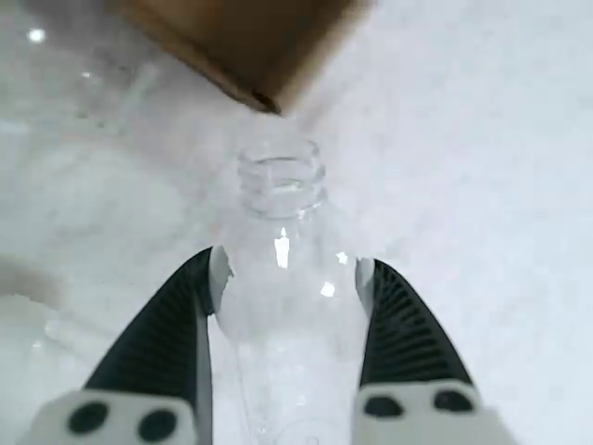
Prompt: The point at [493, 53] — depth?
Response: About 16.7 cm from the camera.

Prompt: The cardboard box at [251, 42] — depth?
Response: About 15.1 cm from the camera.

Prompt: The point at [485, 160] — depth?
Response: About 17.4 cm from the camera.

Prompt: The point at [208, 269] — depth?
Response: About 13.0 cm from the camera.

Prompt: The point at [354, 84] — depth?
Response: About 16.1 cm from the camera.

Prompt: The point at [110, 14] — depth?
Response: About 14.0 cm from the camera.

